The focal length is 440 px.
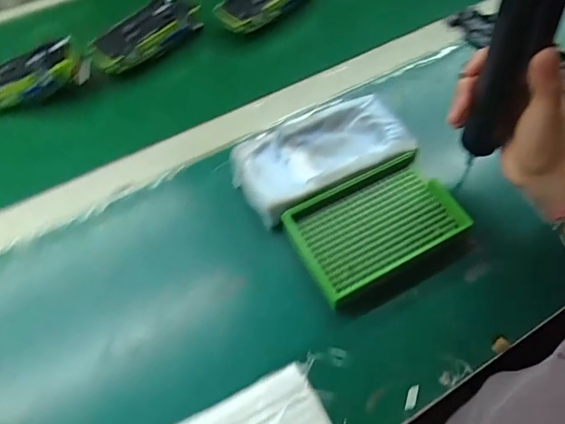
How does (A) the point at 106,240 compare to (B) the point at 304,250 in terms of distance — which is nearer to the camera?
(B) the point at 304,250

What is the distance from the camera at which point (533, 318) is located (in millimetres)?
345

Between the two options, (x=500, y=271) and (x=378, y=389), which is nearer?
(x=378, y=389)

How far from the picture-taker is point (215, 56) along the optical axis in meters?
0.618

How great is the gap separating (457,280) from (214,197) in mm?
259

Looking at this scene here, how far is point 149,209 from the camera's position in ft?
1.519

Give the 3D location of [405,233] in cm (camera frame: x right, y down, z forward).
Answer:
(10.8, 1.9, 37.8)

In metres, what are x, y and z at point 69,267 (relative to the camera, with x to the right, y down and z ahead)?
(-0.209, 0.054, 0.446)

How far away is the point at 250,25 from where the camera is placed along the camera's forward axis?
0.535 meters

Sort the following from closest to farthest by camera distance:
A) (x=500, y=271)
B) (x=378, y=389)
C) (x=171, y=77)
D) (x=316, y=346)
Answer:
(x=378, y=389)
(x=500, y=271)
(x=316, y=346)
(x=171, y=77)

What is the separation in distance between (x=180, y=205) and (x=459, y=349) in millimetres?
305

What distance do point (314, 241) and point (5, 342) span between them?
296 millimetres

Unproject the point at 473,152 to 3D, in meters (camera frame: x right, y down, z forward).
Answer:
(0.168, -0.053, 0.379)

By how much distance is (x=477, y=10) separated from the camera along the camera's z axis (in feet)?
1.739

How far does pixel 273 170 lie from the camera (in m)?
0.409

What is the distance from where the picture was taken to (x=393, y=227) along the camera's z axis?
0.381m

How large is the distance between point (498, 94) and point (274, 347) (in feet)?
1.291

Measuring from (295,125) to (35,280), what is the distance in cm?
28.5

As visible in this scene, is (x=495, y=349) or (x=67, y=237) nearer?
(x=495, y=349)

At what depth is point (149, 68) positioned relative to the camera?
670mm

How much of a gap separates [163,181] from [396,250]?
23.8 cm

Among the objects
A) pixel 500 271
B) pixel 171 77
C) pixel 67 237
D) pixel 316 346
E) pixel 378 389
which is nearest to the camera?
pixel 378 389

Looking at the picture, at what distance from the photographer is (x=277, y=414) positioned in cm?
31.7
